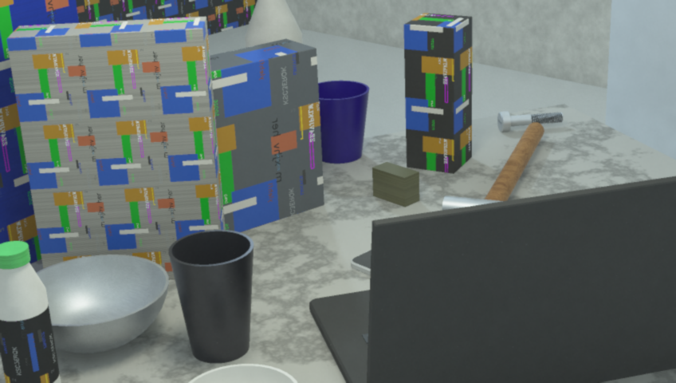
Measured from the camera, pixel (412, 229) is 82.9 cm away.
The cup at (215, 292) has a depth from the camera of 100.3 cm.
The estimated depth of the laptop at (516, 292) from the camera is 89.3 cm.
